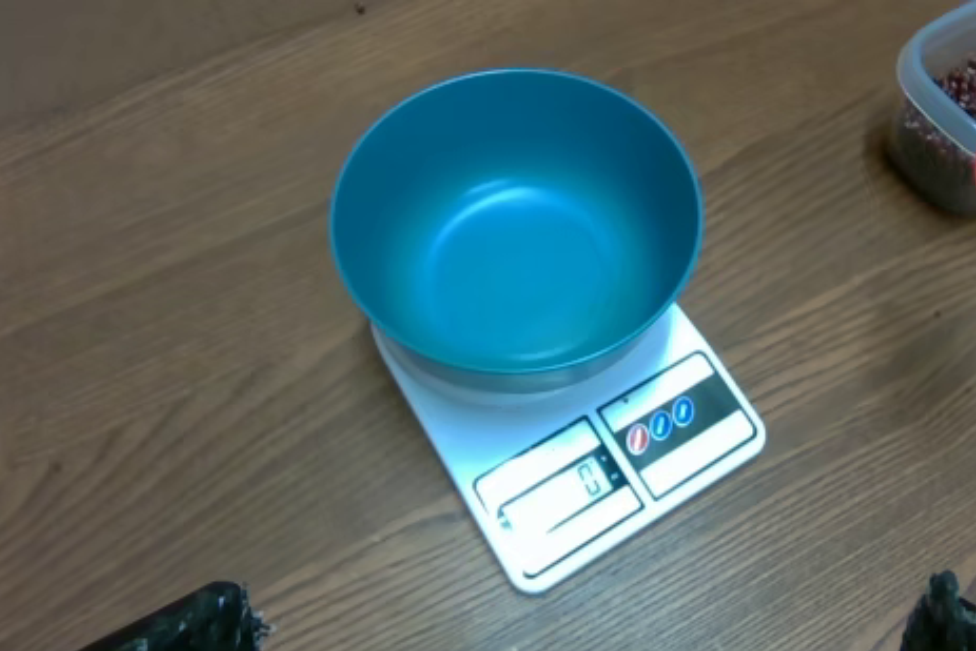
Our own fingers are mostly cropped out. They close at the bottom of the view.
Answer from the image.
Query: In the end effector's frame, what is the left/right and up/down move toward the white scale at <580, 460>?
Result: left 5 mm and down 116 mm
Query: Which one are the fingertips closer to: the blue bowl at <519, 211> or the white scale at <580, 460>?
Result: the white scale
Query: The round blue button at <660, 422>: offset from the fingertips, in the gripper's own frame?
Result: right 37 mm, down 104 mm and forward 241 mm
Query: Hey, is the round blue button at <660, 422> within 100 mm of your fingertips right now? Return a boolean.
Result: false
